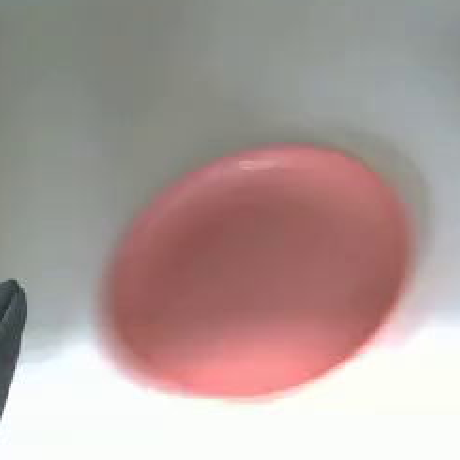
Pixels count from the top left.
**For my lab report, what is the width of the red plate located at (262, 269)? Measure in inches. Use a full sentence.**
For the red plate located at (262, 269), the width is 6.5 in.

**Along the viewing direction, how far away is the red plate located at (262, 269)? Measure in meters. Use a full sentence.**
The estimated depth of the red plate located at (262, 269) from the camera is 0.329 m.

